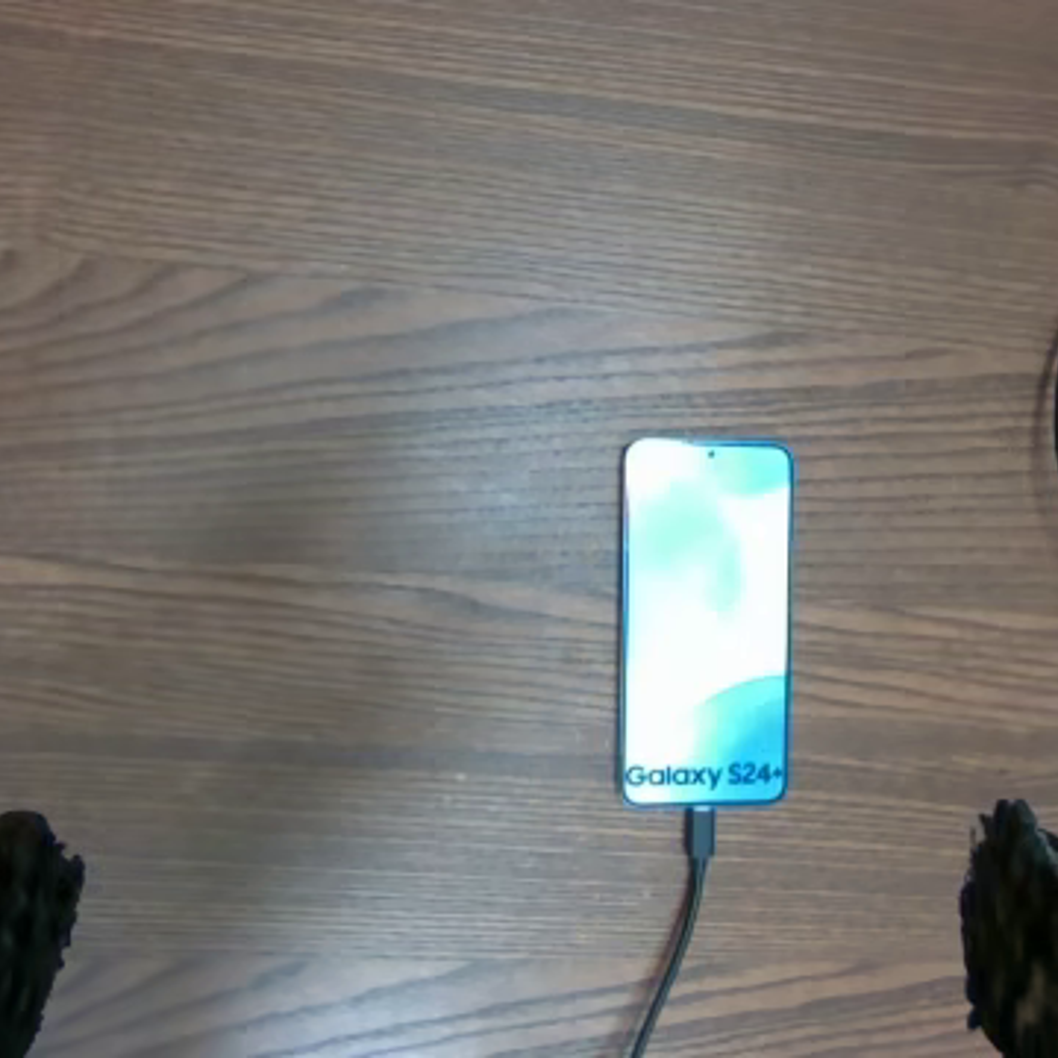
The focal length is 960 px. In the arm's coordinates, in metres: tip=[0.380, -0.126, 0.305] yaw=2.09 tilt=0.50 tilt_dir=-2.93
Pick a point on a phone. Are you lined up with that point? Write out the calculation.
Phone: at (700, 486)
Where the gripper would land: (403, 621)
Gap right in the picture: about 0.126 m
Gap up in the picture: about 0.059 m
Picture right, in the arm's axes = (cos(yaw), sin(yaw)) = (cos(2.09), sin(2.09)) = (-0.496, 0.868)
Picture up, in the arm's axes = (-sin(yaw), cos(yaw)) = (-0.868, -0.496)
Move = gap right * picture right + gap up * picture up = 0.126 * (-0.496, 0.868) + 0.059 * (-0.868, -0.496) = (-0.114, 0.080) m
Goal = tip + move = (0.380, -0.126) + (-0.114, 0.080) = (0.266, -0.046) m
Length of the move = sqrt((-0.114)^2 + 0.080^2) = 0.139 m
Lined up (within 0.02 m)? 0.139 >= 0.02, so no
